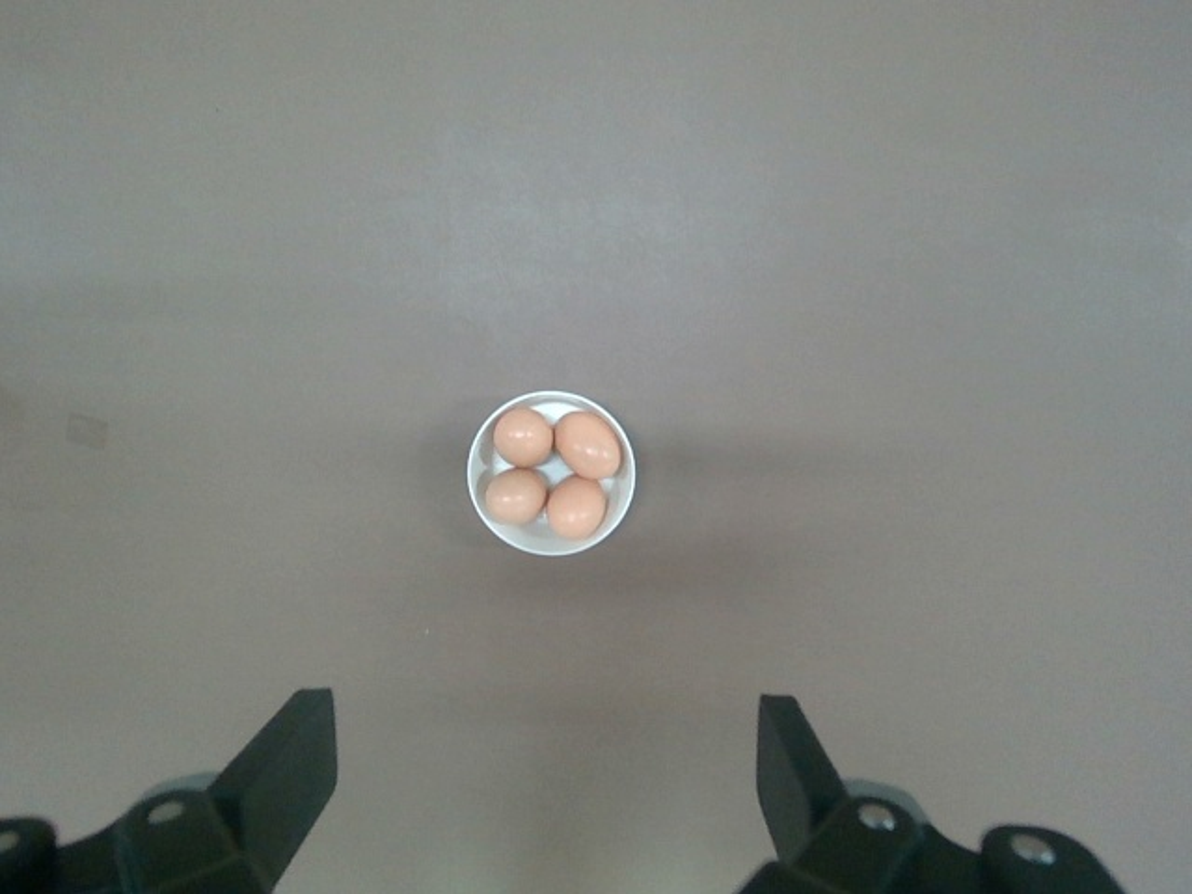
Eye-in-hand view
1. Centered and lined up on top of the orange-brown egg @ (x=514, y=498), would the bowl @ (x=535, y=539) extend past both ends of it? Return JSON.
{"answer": "yes"}
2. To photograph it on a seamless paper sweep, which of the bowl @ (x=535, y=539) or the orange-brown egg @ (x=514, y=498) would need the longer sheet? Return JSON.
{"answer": "the bowl"}
